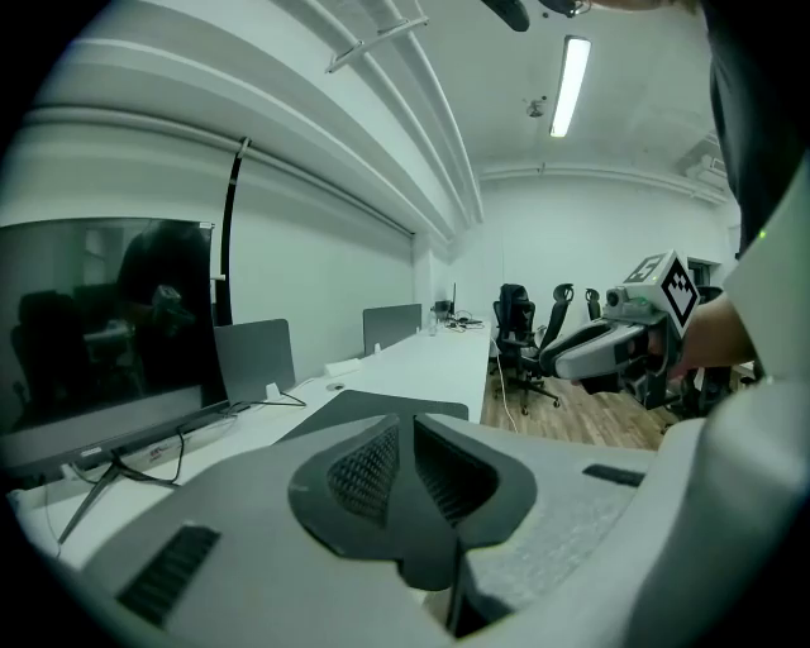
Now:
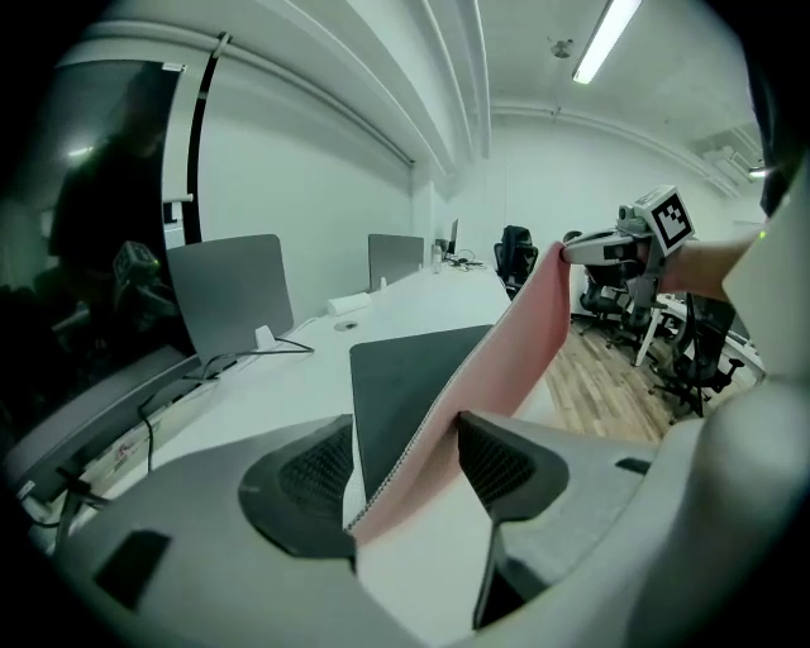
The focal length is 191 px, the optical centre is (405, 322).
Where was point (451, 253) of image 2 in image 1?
[451, 313]
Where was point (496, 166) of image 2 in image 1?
[491, 228]
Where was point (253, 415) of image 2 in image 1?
[257, 443]
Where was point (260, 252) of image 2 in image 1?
[273, 331]
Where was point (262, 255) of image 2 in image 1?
[275, 332]
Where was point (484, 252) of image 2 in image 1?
[483, 310]
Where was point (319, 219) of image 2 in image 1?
[326, 294]
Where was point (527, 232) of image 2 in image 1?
[522, 288]
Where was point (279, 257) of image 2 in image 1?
[287, 334]
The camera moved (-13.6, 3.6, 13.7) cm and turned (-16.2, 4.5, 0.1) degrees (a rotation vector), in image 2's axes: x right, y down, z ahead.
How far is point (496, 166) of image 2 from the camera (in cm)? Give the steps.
Match in image 1: (491, 228)
Lens distortion: too large to triangulate
Estimated depth ≈ 206.2 cm
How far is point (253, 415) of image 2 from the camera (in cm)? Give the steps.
Match in image 1: (257, 443)
Lens distortion: too large to triangulate
Estimated depth ≈ 22.8 cm
